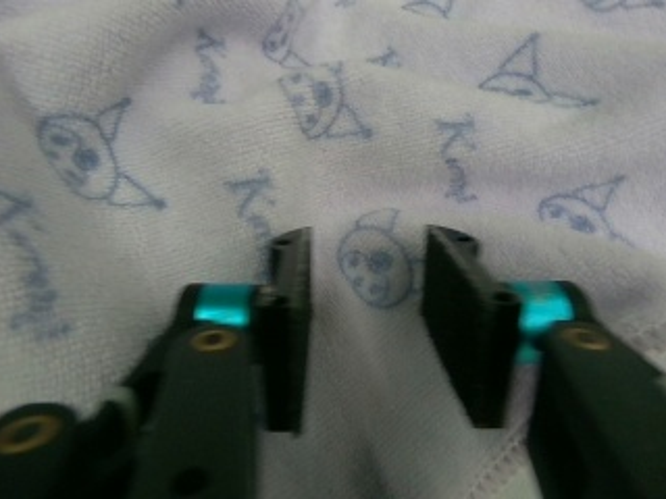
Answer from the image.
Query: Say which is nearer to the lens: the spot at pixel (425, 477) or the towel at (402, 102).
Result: The spot at pixel (425, 477).
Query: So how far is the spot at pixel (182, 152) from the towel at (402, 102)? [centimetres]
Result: 7.7 cm.
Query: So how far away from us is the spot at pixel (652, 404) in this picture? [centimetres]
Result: 5.7 cm.
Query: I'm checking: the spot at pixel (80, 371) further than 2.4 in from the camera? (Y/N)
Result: Y.
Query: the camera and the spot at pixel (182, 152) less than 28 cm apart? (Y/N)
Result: Y.
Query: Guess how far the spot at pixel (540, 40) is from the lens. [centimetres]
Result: 16.4 cm.
